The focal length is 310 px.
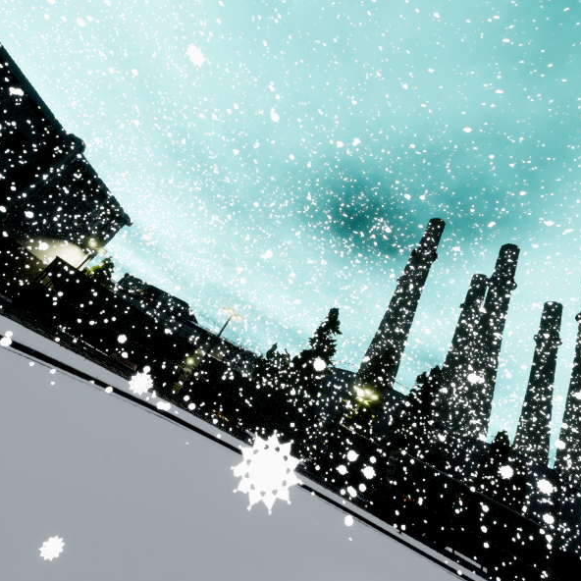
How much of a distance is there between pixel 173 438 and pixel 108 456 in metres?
5.38

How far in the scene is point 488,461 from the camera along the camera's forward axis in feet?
121

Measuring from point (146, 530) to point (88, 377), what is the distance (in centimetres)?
958

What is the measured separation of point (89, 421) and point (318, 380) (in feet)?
122

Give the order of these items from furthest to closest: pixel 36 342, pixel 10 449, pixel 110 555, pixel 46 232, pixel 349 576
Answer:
pixel 46 232 → pixel 36 342 → pixel 349 576 → pixel 10 449 → pixel 110 555

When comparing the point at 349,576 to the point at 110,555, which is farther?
the point at 349,576

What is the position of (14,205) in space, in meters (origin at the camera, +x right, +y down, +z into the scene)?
(-24.98, -7.66, 28.84)

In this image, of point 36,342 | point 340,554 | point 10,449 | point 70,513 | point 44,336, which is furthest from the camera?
point 44,336

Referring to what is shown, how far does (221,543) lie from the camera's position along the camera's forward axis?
4.49 m

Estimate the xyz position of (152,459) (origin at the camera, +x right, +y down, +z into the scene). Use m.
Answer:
(-2.86, 3.53, 6.60)

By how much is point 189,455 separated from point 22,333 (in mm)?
8637

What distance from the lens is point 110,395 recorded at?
459 inches

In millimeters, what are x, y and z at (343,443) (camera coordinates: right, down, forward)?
(4928, 14001, 28700)

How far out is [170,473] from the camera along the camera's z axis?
634 cm

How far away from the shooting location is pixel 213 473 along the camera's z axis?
848 cm

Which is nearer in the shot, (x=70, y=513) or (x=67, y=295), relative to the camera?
(x=70, y=513)

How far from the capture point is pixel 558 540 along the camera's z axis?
3468cm

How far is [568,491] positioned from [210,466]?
161 feet

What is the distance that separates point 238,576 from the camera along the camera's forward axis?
3.78m

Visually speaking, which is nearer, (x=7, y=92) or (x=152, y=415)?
(x=152, y=415)

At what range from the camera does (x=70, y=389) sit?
8.80 m

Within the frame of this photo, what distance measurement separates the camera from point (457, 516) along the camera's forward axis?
1385 inches

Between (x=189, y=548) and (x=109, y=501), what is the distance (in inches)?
44.1
